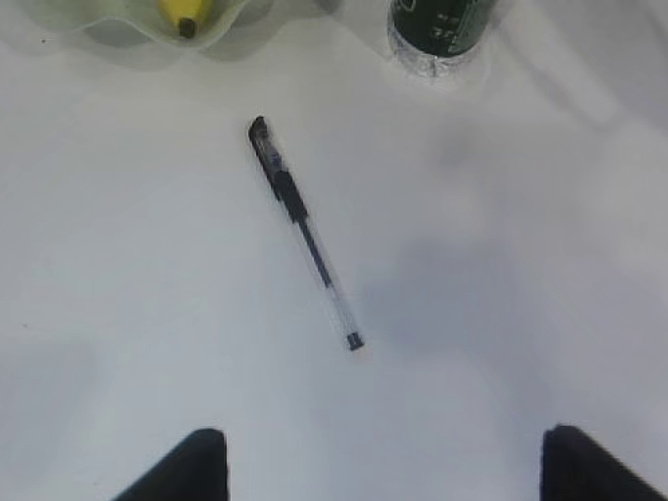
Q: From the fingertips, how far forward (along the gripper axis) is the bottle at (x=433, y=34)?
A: Approx. 12 in.
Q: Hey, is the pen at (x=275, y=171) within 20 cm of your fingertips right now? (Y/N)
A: N.
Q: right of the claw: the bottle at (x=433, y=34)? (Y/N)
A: Y.
